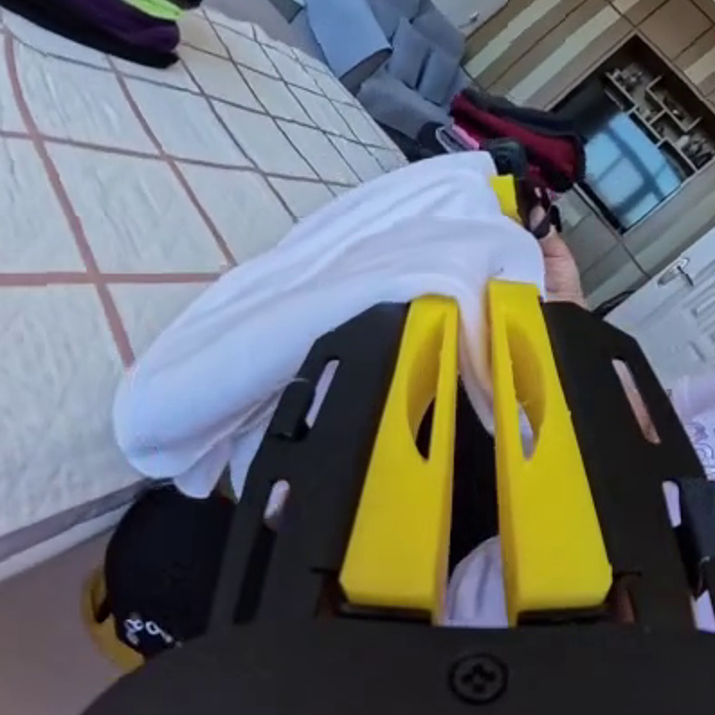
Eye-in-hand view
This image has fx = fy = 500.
closest between the surface at column 606, row 433 and the surface at column 290, row 13 = surface at column 606, row 433
distance the surface at column 332, row 63 to the surface at column 76, row 51 (metres) = 1.98
proximity winner the surface at column 550, row 645 vs the surface at column 570, row 27 = surface at column 550, row 645
depth at the surface at column 332, row 63 (metres) = 2.25
